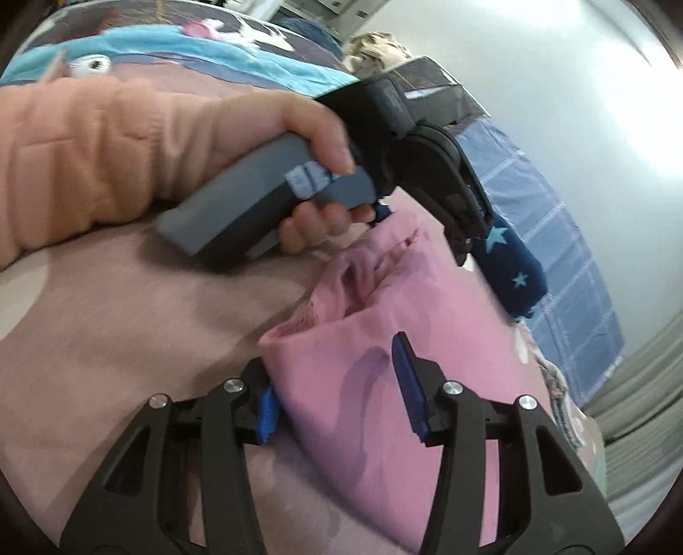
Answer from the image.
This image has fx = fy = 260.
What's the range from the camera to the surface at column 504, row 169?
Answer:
36.5 inches
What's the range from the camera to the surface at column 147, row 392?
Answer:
2.5 inches
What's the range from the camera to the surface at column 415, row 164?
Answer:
5.4 inches
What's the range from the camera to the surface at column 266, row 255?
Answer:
5.4 inches
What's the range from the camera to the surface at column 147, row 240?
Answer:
3.7 inches
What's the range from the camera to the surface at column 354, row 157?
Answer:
5.4 inches
